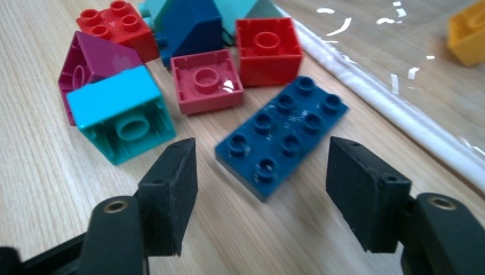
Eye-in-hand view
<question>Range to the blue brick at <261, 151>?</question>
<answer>around 109 mm</answer>
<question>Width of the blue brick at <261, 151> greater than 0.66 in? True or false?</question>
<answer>true</answer>
